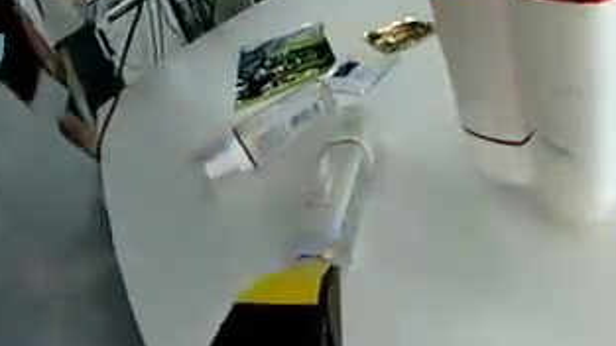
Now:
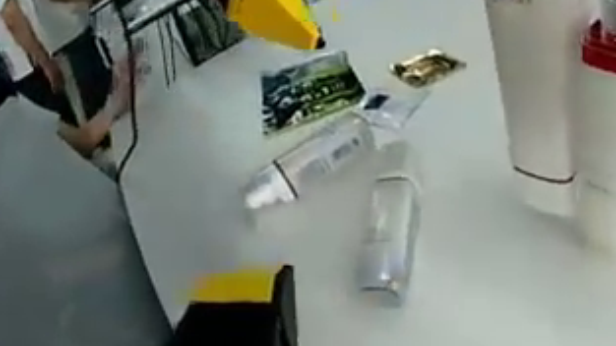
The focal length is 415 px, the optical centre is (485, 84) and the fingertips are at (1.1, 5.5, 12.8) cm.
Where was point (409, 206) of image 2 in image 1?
[357, 170]
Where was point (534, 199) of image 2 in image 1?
[488, 165]
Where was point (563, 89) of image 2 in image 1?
[507, 32]
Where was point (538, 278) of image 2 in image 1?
[490, 254]
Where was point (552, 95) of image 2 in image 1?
[496, 41]
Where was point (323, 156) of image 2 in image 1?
[282, 123]
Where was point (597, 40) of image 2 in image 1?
out of view
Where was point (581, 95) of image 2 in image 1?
[522, 33]
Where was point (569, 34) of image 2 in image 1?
out of view
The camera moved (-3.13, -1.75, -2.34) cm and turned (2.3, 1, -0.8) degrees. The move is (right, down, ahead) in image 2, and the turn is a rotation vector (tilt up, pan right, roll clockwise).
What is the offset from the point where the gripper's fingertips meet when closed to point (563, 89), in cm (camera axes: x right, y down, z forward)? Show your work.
Match in image 1: (507, 32)
Lens distortion: small
With the camera's turn undone = (507, 32) rotated by (-2.3, -1, 0.8) degrees = (500, 49)
Shift in x = 500 − 563 = -63 px
Pixels from centre = 500 − 485 = 15 px
Depth = (focal length × move right − pixels from centre × move ahead) ÷ shift = (415 × (-3.13) − 15 × (-2.34)) ÷ (-63) = (-1298.95 − (-35.1)) ÷ (-63) = -1263.85 ÷ (-63) = 20.1 cm
Right of the camera = (x − centre x) × depth ÷ focal length = (563 − 485) × 20.1 ÷ 415 = 3.8 cm
Down from the camera = (y − centre y) × depth ÷ focal length = (89 − 84) × 20.1 ÷ 415 = 0.2 cm
Offset = (right, down, depth) − fingertips = (3.8, 0.2, 20.1) − (1.1, 5.5, 12.8) = (2.7, -5.3, 7.3) cm
Is that point where the fingertips would close? no
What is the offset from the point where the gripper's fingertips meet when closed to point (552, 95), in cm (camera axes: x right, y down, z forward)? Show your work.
Match in image 1: (496, 41)
Lens distortion: small
With the camera's turn undone = (496, 41) rotated by (-2.3, -1, 0.8) degrees = (489, 58)
Shift in x = 489 − 552 = -63 px
Pixels from centre = 489 − 485 = 4 px
Depth = (focal length × move right − pixels from centre × move ahead) ÷ shift = (415 × (-3.13) − 4 × (-2.34)) ÷ (-63) = (-1298.95 − (-9.36)) ÷ (-63) = -1289.59 ÷ (-63) = 20.5 cm
Right of the camera = (x − centre x) × depth ÷ focal length = (552 − 485) × 20.5 ÷ 415 = 3.3 cm
Down from the camera = (y − centre y) × depth ÷ focal length = (95 − 84) × 20.5 ÷ 415 = 0.5 cm
Offset = (right, down, depth) − fingertips = (3.3, 0.5, 20.5) − (1.1, 5.5, 12.8) = (2.2, -5.0, 7.7) cm
Is that point where the fingertips would close? no
